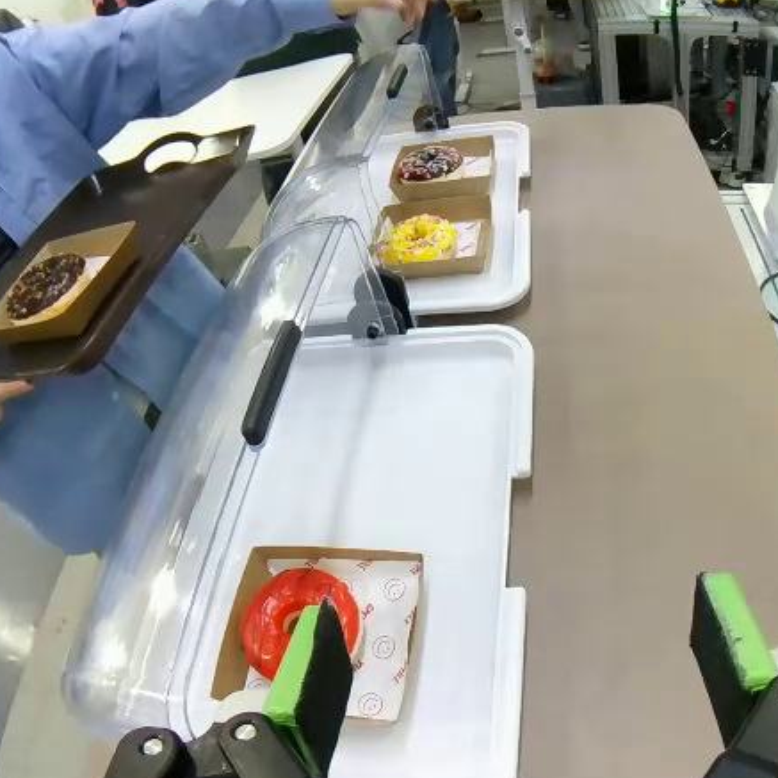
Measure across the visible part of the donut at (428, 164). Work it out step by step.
Physical size: about 9.1 cm
Opposite edges: (399, 163), (460, 163)
Apparent size = 460 - 399 = 61 px
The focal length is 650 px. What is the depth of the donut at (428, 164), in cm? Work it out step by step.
Depth = focal length * physical size / apparent size = 650 * 9.1 / 61 = 97.0 cm
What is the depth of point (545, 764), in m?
0.38
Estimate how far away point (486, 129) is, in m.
1.02
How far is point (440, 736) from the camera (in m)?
0.39
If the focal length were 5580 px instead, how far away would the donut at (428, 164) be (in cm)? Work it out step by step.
Depth = focal length * physical size / apparent size = 5580 * 9.1 / 61 = 832.4 cm
